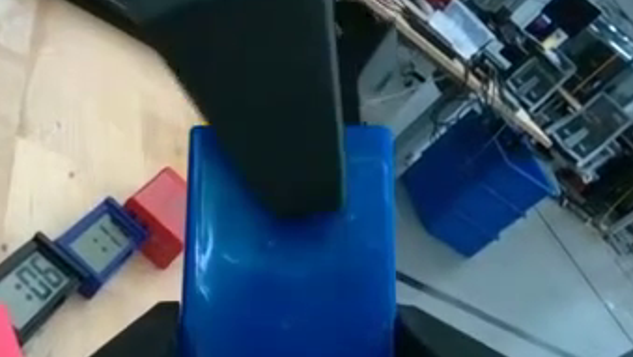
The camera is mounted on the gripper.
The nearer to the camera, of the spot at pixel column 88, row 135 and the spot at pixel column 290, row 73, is the spot at pixel column 290, row 73.
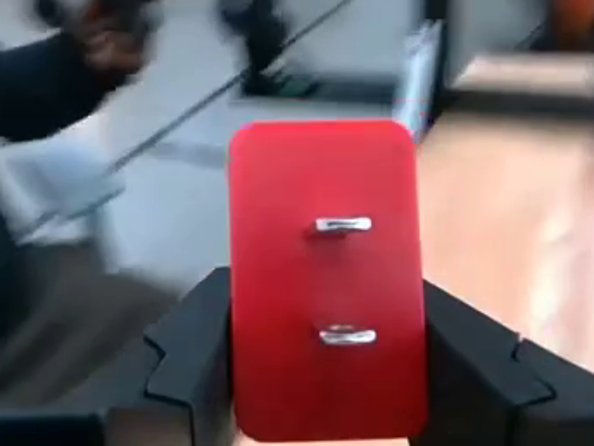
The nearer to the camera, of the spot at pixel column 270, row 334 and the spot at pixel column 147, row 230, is the spot at pixel column 270, row 334.
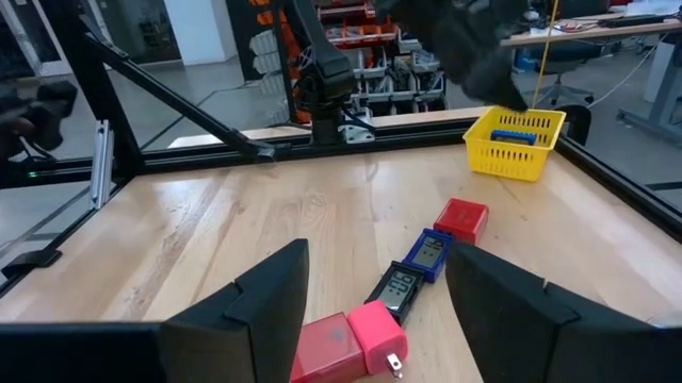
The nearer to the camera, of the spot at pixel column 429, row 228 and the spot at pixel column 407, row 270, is the spot at pixel column 407, row 270.
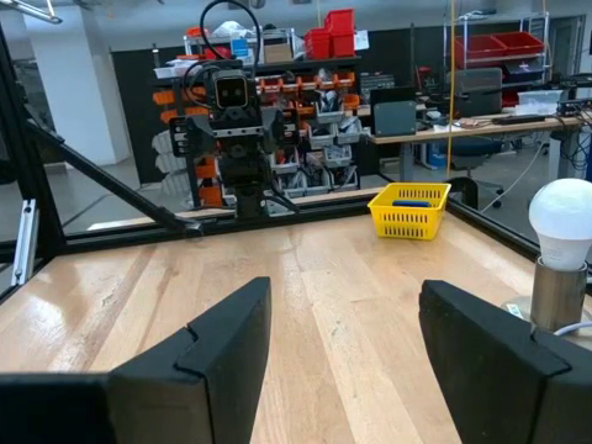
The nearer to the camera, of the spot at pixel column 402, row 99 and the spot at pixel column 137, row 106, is the spot at pixel column 402, row 99.
